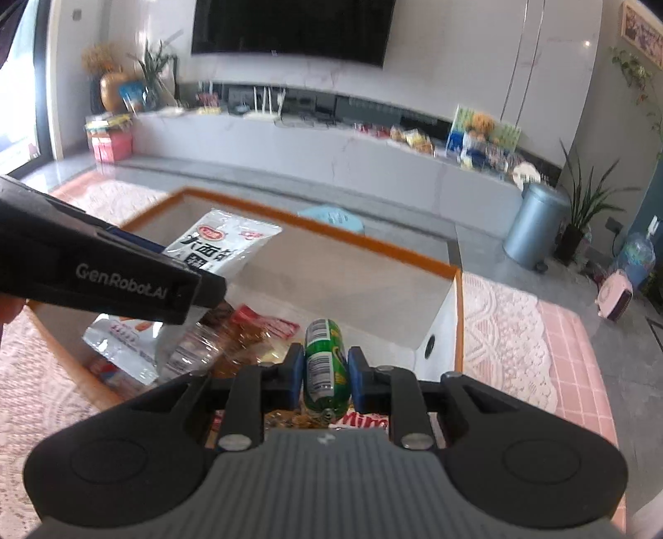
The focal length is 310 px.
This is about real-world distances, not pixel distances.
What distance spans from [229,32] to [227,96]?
1.481ft

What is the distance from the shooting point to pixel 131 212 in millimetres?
449

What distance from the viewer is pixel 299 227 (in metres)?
0.28

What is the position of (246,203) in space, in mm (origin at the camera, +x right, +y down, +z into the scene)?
(-76, -72, 282)

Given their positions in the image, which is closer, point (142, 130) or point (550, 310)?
point (550, 310)

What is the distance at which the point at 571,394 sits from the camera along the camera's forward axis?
288mm

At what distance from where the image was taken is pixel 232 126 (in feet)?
5.03

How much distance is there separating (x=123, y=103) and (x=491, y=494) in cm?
253.1

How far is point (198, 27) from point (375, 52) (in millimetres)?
1104

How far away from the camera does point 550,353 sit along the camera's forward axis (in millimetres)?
341

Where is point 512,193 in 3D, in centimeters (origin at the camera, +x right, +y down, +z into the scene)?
(95.2, -44.1, 134.1)

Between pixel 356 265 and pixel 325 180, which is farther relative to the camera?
pixel 325 180

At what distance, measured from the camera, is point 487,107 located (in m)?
1.34

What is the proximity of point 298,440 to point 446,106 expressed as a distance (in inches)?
71.08

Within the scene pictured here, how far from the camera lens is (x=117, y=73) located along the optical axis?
147.2 centimetres

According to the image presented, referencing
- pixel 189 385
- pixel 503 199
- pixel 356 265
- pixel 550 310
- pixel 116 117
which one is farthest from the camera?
pixel 116 117

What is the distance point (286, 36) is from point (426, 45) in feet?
2.48

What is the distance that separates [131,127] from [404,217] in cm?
189.3

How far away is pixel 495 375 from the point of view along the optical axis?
305 millimetres

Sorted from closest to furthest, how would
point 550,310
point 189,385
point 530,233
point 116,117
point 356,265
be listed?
1. point 189,385
2. point 356,265
3. point 550,310
4. point 530,233
5. point 116,117

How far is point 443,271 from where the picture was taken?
252mm

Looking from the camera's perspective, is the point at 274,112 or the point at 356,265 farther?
the point at 274,112

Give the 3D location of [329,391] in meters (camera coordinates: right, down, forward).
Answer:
(0.001, 0.039, 0.104)
